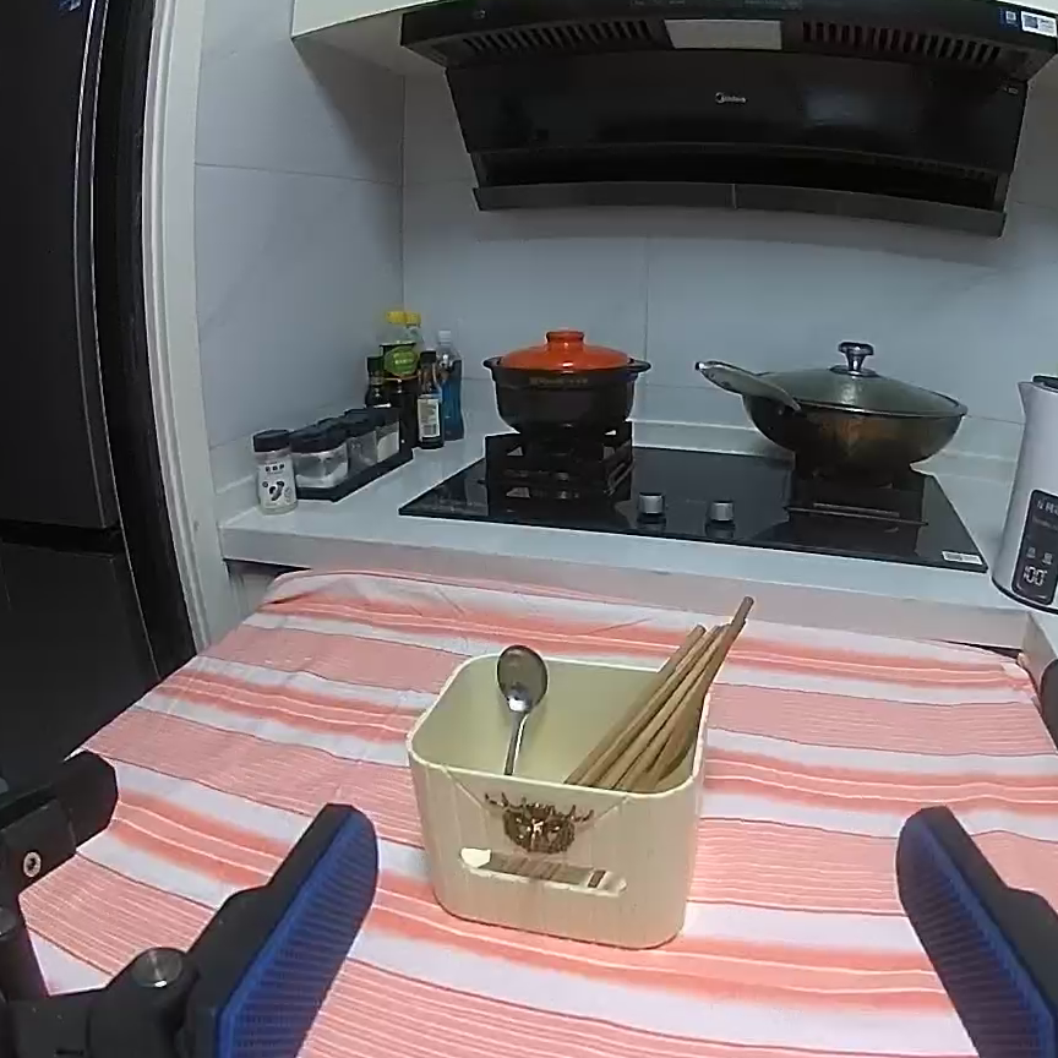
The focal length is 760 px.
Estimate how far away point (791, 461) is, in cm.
124.7
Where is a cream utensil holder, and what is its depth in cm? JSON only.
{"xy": [527, 851], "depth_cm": 40.1}
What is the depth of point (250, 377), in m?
0.978
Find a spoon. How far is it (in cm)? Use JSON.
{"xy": [521, 669], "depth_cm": 49.6}
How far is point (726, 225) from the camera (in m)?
1.212
